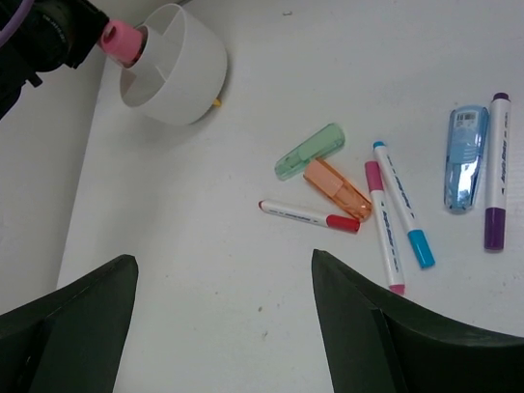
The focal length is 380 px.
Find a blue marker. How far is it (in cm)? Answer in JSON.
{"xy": [416, 237], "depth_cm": 31.5}
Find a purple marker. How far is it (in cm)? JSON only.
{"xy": [498, 138], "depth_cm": 28.8}
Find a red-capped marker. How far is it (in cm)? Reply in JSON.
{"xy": [272, 208], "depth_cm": 42.4}
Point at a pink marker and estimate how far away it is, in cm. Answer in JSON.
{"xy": [393, 266], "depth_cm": 32.4}
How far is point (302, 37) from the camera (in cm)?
46.3
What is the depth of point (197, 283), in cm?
49.1
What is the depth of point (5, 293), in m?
0.738
